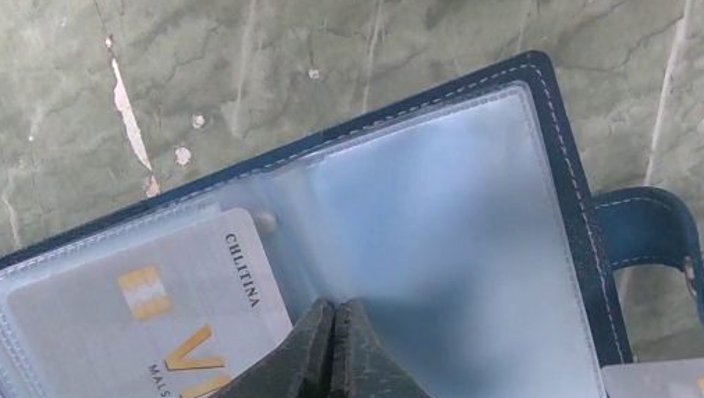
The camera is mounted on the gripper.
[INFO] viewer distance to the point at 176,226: 143 mm
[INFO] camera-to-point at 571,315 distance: 161 mm
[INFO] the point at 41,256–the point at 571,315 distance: 136 mm
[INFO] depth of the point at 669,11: 150 mm
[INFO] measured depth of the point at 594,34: 149 mm
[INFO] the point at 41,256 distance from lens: 141 mm
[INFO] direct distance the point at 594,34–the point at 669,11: 20 mm
